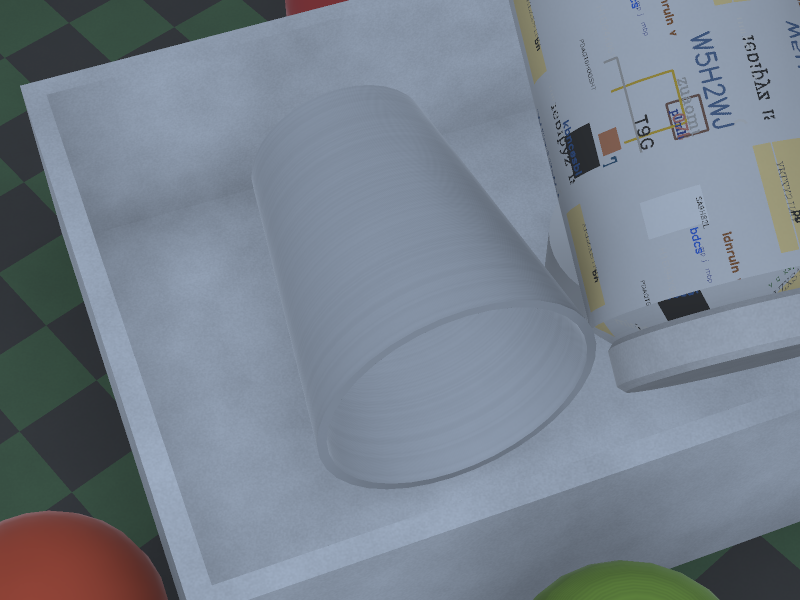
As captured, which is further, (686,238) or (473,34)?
(473,34)

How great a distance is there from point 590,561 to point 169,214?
20.8 cm

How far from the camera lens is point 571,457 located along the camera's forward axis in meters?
0.487

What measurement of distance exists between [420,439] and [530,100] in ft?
0.519

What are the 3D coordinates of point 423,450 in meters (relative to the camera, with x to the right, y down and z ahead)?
(0.008, 0.048, 0.483)

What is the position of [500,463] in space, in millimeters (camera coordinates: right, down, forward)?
(32, 53, 486)

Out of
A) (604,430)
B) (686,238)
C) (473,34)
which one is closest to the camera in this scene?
(686,238)

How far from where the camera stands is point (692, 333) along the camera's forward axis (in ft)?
1.342

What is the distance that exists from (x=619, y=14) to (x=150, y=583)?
7.98 inches

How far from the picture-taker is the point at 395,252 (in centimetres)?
43.0

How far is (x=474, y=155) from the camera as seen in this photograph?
566 mm

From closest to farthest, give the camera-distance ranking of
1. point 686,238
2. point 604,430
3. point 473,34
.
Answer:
1. point 686,238
2. point 604,430
3. point 473,34

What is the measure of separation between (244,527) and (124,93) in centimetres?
14.8

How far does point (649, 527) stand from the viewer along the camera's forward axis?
0.436 meters

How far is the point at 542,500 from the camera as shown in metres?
0.397

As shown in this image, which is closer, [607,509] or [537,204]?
[607,509]

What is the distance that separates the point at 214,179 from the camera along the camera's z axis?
1.789ft

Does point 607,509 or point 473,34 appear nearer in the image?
point 607,509

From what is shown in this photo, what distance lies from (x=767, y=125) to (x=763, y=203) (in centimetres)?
2.2

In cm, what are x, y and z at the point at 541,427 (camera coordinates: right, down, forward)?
(4.5, 4.1, 47.9)

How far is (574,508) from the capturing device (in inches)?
16.06

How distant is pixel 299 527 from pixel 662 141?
0.544 feet

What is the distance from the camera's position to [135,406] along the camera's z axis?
1.357 feet
